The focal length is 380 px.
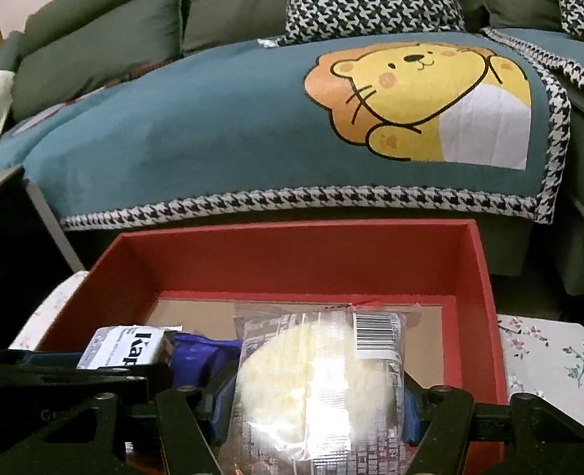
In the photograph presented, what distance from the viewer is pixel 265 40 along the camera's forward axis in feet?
2.34

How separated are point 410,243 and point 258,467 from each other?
0.19 m

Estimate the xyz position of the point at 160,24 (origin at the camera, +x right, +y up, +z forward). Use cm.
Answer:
(-40.8, 66.3, 98.7)

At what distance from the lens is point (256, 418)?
107mm

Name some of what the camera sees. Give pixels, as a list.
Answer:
- clear-wrapped pale bun (316, 392)

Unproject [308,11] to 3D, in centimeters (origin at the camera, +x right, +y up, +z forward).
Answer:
(2.4, 43.6, 63.6)

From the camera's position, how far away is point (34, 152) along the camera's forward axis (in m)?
0.52

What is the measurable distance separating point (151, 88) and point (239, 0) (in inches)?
19.60

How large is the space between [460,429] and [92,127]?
0.56m

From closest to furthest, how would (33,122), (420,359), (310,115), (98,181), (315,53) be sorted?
1. (420,359)
2. (310,115)
3. (315,53)
4. (98,181)
5. (33,122)

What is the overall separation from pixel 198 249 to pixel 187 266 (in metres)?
0.03

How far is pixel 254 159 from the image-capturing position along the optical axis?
41.0 cm

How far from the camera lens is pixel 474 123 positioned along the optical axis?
328mm

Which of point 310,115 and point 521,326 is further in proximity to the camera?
point 310,115

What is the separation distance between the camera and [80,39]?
103.1 cm

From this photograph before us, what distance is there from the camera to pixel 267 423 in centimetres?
10.6

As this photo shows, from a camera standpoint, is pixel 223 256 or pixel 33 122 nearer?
pixel 223 256

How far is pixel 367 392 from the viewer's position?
0.11m
